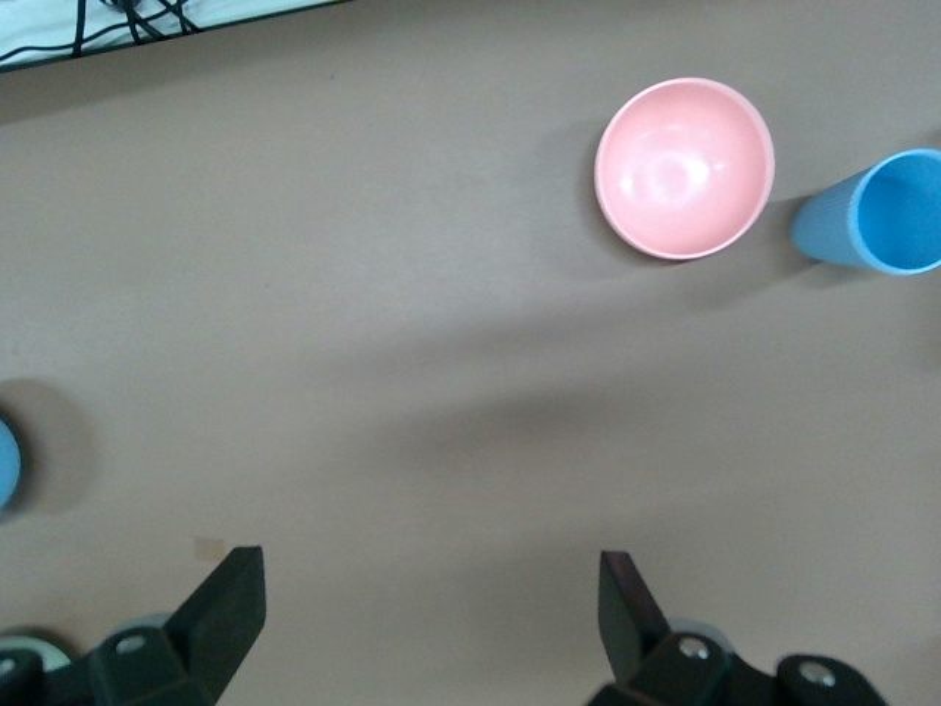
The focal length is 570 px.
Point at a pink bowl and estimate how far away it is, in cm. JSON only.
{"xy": [684, 162], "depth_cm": 47.6}
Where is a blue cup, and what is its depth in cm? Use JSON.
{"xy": [877, 221], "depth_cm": 46.4}
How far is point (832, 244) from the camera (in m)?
0.432
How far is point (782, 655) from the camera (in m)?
0.551
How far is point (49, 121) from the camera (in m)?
0.503
